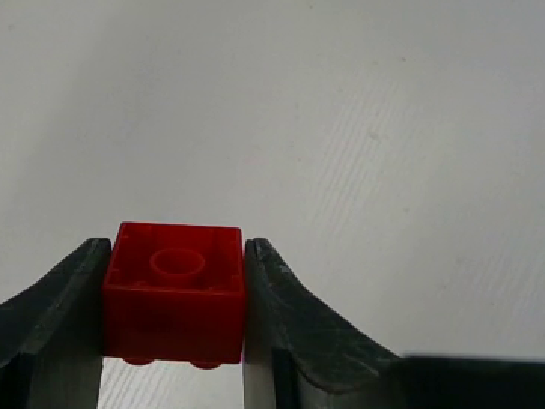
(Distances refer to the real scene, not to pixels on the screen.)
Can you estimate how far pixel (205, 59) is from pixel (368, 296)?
about 17.9cm

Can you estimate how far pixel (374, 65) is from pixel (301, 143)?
about 6.7cm

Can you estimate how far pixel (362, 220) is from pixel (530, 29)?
about 15.6cm

